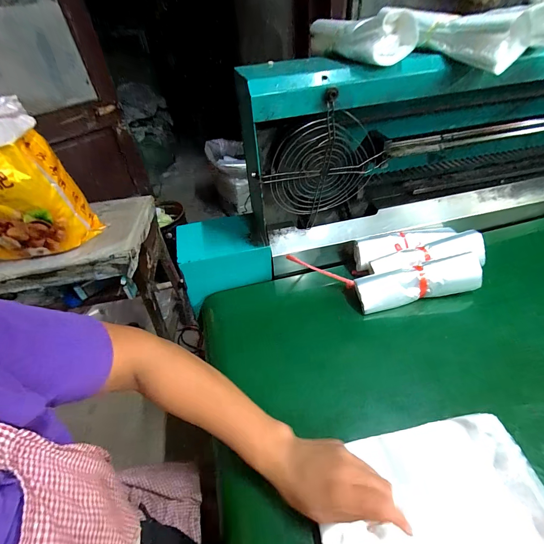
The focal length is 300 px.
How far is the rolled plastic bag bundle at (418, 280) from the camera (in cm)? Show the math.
Edge pixels: (357, 297), (482, 268)
Physical span ≈ 22.4 cm
Span in pixels = √((482 - 357)² + (297 - 268)²) = 128 px
Depth = focal length × physical span / span in pixels = 300 × 22.4 / 128 = 52.5 cm
